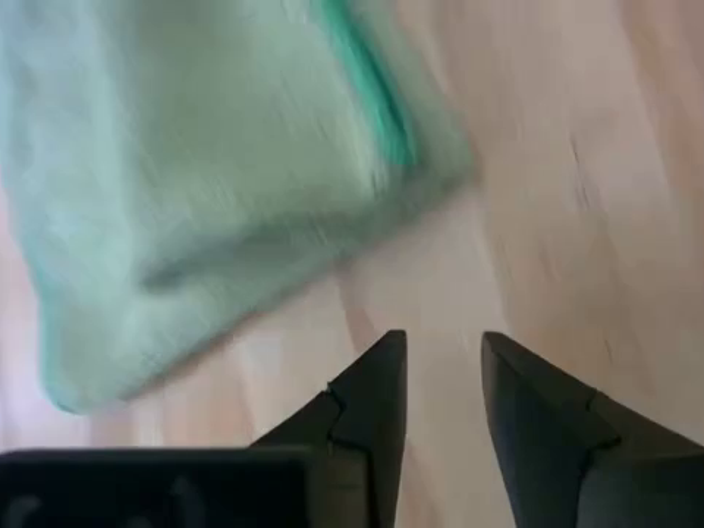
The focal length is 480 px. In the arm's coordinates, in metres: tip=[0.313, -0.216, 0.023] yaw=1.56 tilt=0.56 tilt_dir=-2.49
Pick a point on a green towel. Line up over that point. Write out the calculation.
Green towel: pixel (226, 134)
Where the gripper would land: (474, 343)
Offset right in the image ≈ -0.080 m
Offset up in the image ≈ 0.068 m
Image right, in the arm's axes = (cos(yaw), sin(yaw)) = (cos(1.56), sin(1.56)) = (0.011, 1.000)
Image up, in the arm's axes = (-sin(yaw), cos(yaw)) = (-1.000, 0.011)
Move = offset right × image right + offset up × image up = -0.080 × (0.011, 1.000) + 0.068 × (-1.000, 0.011) = (-0.069, -0.079) m
Target = tip + move = (0.313, -0.216) + (-0.069, -0.079) = (0.244, -0.295) m
Distance to move = √((-0.069)² + (-0.079)²) = 0.105 m
Lined up before the move (within 0.02 m)? 0.105 ≥ 0.02, so no
